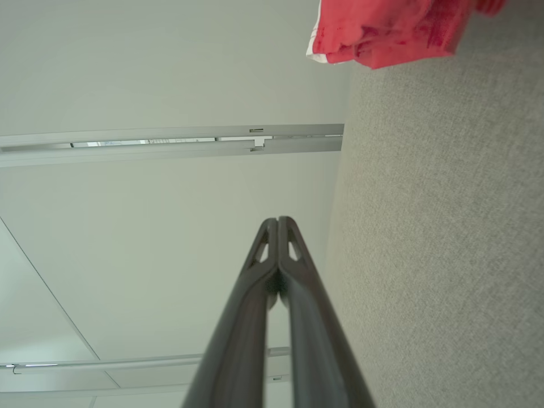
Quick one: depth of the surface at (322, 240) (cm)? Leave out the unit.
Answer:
85.5
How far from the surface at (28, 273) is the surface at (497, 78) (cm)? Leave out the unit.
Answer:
115.2
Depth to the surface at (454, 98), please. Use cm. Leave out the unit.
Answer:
16.8
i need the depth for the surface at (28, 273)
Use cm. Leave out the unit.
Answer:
83.2
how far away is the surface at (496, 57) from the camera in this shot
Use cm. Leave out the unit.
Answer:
13.8
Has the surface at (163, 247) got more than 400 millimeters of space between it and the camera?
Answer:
yes
